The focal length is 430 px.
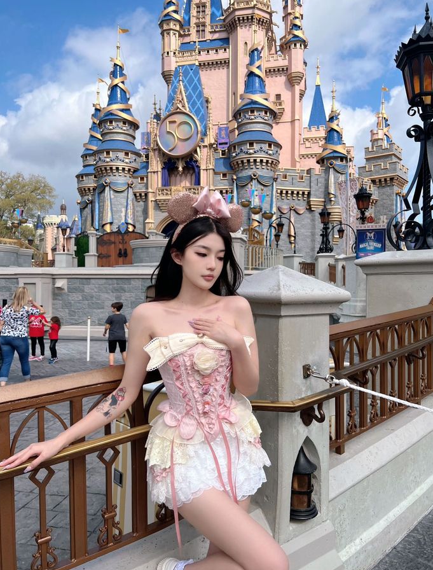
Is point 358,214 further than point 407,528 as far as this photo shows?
Yes

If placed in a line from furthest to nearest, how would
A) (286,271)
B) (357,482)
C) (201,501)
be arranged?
1. (357,482)
2. (286,271)
3. (201,501)

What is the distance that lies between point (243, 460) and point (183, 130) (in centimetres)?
3442

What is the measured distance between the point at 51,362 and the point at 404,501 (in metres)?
7.97

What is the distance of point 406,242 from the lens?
4998mm

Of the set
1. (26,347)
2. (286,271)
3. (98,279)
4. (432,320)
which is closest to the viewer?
(286,271)

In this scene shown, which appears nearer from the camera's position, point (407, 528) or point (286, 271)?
point (286, 271)

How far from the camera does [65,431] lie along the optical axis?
1.57 m

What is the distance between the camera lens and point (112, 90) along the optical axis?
3353 centimetres

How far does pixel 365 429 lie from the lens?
303 centimetres

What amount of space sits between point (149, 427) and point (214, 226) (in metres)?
0.90

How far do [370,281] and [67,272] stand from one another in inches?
462

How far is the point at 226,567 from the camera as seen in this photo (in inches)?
60.7

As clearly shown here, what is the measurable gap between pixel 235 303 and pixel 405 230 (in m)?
3.58

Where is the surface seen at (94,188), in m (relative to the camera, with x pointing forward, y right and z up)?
(37.12, -10.56, 8.34)

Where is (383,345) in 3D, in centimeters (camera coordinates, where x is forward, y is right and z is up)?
(306, 118, -43)

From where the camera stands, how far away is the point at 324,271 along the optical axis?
1715cm

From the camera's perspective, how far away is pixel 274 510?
2150 mm

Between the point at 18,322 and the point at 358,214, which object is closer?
the point at 18,322

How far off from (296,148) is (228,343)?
40075mm

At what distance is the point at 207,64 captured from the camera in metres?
39.3

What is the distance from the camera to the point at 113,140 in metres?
33.1

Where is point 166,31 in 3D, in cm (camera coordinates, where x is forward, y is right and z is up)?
(3875, -454, 2292)
